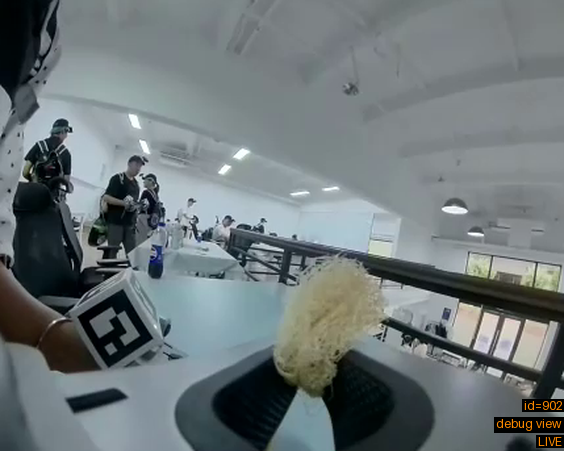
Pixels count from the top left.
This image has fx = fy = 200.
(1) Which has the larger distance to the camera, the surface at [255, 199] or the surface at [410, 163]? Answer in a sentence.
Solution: My answer is the surface at [255, 199].
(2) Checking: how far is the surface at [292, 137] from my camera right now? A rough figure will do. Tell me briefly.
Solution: Roughly 10 ft from the viewpoint.
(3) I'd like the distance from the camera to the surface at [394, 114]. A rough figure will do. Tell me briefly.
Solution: About 11 ft.
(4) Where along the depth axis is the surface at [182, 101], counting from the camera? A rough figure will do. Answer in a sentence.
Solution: That's 8 ft.
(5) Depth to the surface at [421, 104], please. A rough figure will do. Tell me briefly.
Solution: Maybe 9 ft.
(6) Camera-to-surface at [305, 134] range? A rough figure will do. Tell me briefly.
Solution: Roughly 11 ft.
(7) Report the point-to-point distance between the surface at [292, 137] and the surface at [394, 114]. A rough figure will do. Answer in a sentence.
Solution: It's about 7 ft.
